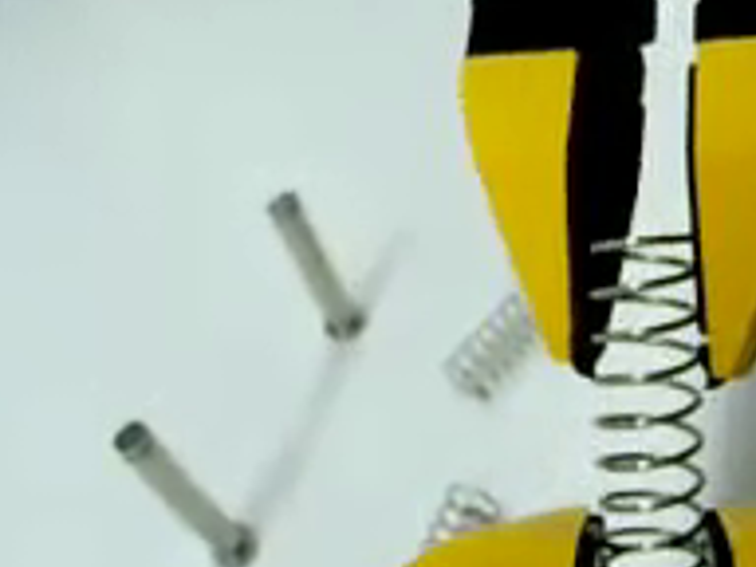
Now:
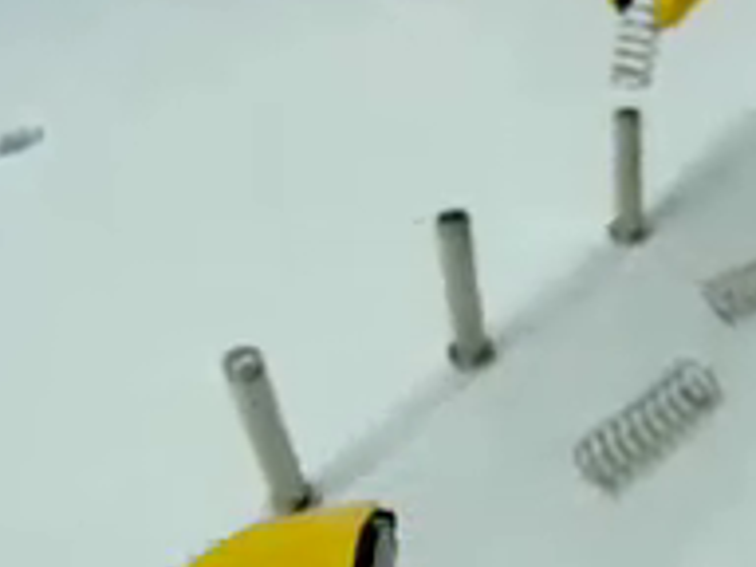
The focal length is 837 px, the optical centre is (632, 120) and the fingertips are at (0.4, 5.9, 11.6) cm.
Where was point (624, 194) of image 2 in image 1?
[320, 289]
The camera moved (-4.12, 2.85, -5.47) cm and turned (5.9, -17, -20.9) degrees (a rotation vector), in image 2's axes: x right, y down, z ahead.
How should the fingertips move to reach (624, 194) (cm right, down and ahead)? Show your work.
In image 1: (320, 289)
Lens distortion: too large to triangulate
Depth ~ 34.4 cm
Right of the camera = (x - centre x) * depth / focal length = (624 - 632) * 34.4 / 837 = -0.3 cm
Down from the camera = (y - centre y) * depth / focal length = (194 - 120) * 34.4 / 837 = 3.0 cm
From the fingertips = (right, down, depth) - fingertips = (-0.3, 3.0, 34.4) - (0.4, 5.9, 11.6) = (-0.7, -2.9, 22.8) cm
Would closing now pinch that exact spot? no
